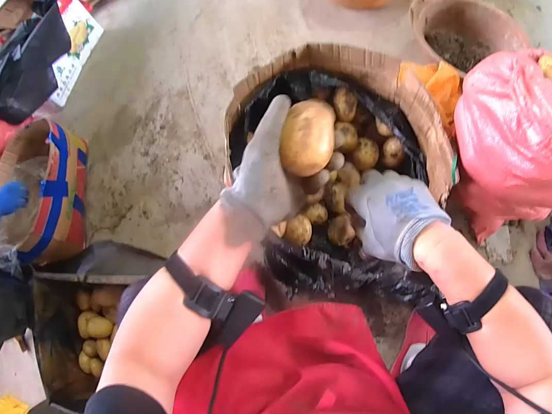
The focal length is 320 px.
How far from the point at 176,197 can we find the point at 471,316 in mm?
839

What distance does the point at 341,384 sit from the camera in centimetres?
40.5

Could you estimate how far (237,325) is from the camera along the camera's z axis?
0.332 m

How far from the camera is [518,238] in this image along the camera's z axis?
2.252 ft

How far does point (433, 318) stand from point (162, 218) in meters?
0.798

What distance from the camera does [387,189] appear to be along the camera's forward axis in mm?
332

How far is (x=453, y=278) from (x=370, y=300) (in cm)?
49.7

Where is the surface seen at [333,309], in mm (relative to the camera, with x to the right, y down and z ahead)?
(109, 203, 596)

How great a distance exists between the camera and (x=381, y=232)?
1.051 feet

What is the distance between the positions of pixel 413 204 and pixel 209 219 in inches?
8.55

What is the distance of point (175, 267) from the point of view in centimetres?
31.7

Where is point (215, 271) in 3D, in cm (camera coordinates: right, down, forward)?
(-6.4, 6.4, 32.2)

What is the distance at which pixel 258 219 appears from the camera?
329mm

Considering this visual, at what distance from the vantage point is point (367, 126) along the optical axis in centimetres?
79.1

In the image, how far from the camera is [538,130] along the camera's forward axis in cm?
32.1

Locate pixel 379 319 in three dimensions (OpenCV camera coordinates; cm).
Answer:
(25.4, 28.2, 72.4)
